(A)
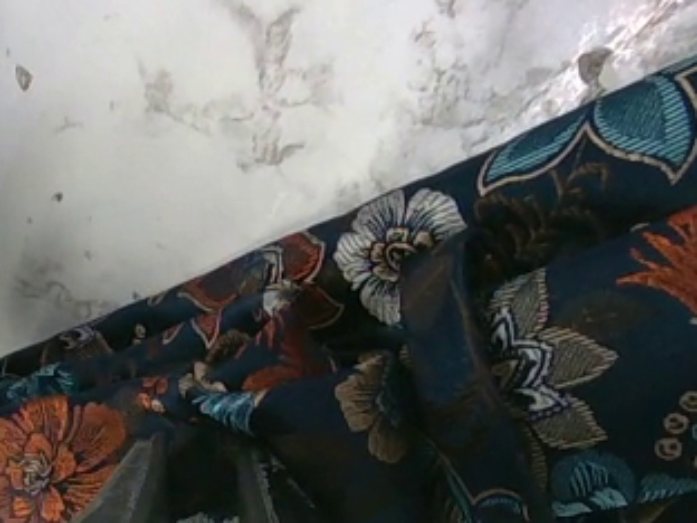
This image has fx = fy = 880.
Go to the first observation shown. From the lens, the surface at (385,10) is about 14 cm away.
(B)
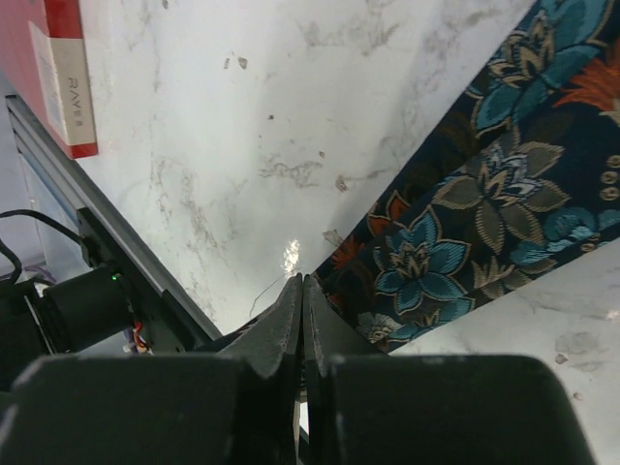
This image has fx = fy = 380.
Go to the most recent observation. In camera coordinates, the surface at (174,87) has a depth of 21 cm.
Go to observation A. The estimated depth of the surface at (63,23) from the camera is 18 cm.
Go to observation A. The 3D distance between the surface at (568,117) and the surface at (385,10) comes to 4 cm.
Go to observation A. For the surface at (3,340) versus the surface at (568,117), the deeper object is the surface at (3,340).
